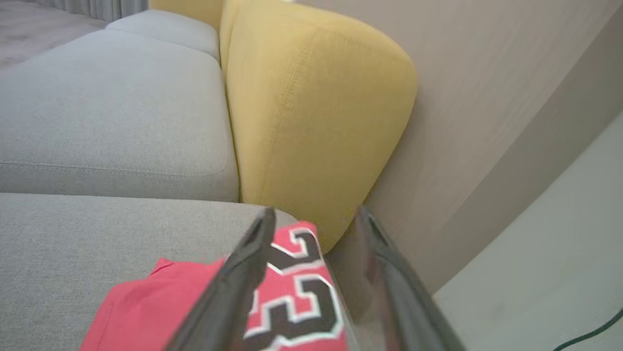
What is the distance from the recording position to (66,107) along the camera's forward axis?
0.45 m

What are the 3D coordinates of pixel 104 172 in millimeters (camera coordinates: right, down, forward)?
(-363, -38, 408)

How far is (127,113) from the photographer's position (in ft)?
1.67

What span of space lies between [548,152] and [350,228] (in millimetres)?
449

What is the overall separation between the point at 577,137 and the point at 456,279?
409 mm

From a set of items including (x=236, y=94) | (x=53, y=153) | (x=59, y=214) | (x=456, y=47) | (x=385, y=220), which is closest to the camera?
(x=59, y=214)

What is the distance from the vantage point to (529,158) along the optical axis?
385 millimetres

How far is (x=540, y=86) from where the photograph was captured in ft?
1.06

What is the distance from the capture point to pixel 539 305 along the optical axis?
0.47 metres

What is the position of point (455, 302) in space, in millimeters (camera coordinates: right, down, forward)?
(378, 283, 622)

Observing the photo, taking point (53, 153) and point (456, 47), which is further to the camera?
point (456, 47)

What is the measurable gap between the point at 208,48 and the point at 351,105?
1.30m

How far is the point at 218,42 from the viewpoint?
1.72 metres

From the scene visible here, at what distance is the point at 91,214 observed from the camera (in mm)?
294

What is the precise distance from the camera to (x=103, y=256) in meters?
0.25

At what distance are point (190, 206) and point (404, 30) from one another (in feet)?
1.97

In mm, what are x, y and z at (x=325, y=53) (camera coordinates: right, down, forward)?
(22, -224, 379)

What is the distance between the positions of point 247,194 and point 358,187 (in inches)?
10.22

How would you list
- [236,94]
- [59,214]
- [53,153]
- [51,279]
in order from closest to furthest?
1. [51,279]
2. [59,214]
3. [53,153]
4. [236,94]

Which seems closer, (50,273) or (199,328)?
(199,328)

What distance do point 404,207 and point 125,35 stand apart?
128.1 centimetres

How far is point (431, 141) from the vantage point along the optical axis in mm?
477

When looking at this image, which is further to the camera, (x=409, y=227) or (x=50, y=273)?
(x=409, y=227)
